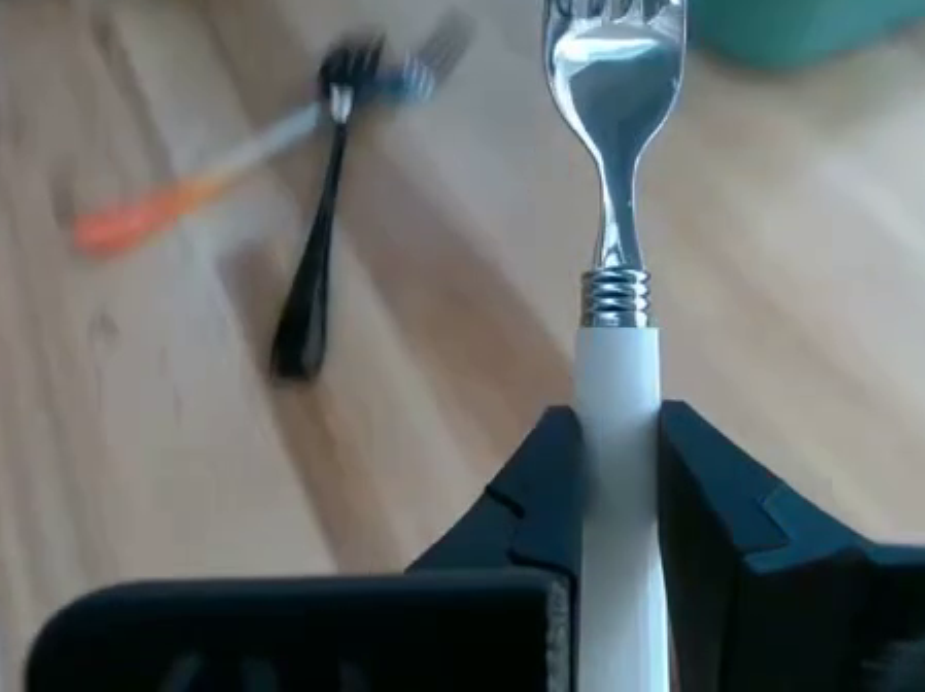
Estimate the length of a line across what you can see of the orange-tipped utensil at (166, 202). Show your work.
Actual size ≈ 9.3 cm
Opposite edges: (79, 245), (312, 131)
Size in pixels = √((312 - 79)² + (245 - 131)²) = 259 px
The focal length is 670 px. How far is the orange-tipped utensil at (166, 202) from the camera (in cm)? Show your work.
Distance from the camera = focal length · actual size / size in pixels = 670 · 9.3 / 259 = 24.1 cm
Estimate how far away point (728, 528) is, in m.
0.067
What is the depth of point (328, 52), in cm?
28.6
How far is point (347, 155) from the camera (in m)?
0.261
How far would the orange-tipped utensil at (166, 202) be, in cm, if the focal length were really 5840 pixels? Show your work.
Distance from the camera = focal length · actual size / size in pixels = 5840 · 9.3 / 259 = 209.7 cm
